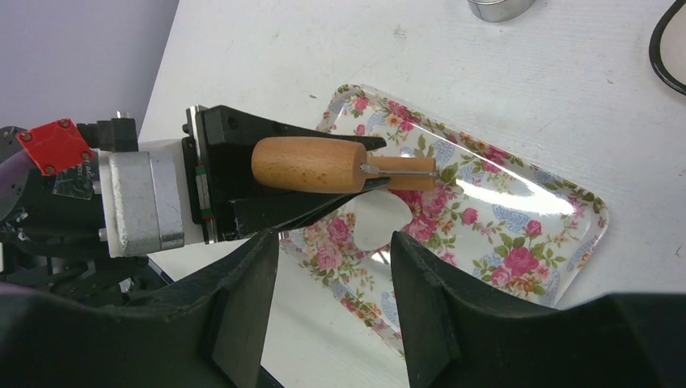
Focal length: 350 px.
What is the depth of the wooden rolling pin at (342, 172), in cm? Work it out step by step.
Real size: about 2.8 cm
Endpoints: (342, 192), (344, 141)
Size in the image = sqrt((344 - 342)^2 + (192 - 141)^2) = 51 px
Distance = focal length * real size / size in the image = 350 * 2.8 / 51 = 19.2 cm
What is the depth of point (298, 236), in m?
0.438
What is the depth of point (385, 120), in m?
0.389
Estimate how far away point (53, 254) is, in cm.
23.3
